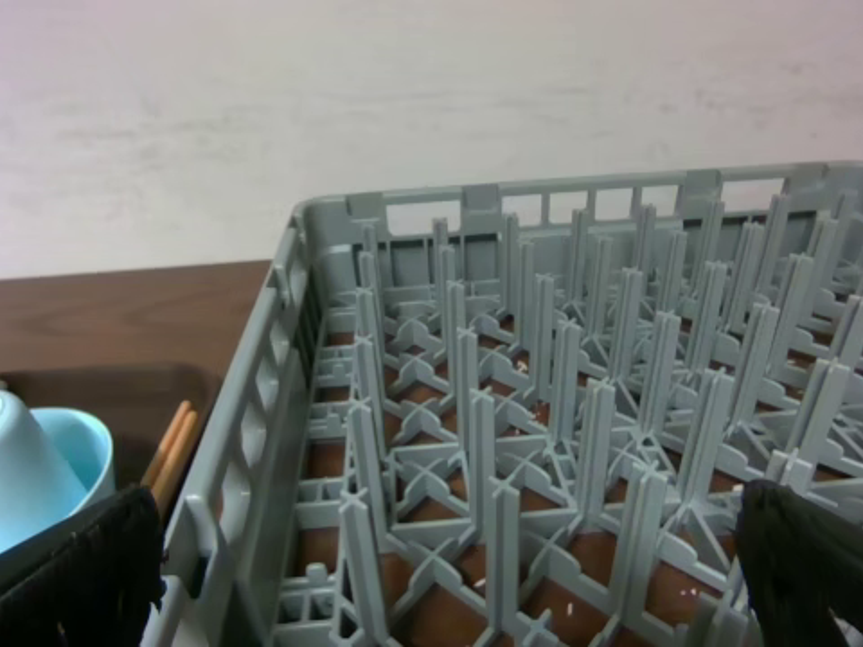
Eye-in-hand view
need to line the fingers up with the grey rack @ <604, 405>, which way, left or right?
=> right
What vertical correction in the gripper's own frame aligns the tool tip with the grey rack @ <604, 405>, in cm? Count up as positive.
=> -7.1
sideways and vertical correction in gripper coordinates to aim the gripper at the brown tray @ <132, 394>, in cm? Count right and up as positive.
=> (-21.9, -14.8)
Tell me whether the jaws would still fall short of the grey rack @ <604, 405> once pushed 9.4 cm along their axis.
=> Yes.
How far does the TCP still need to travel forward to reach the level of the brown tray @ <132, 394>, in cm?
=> 28.1
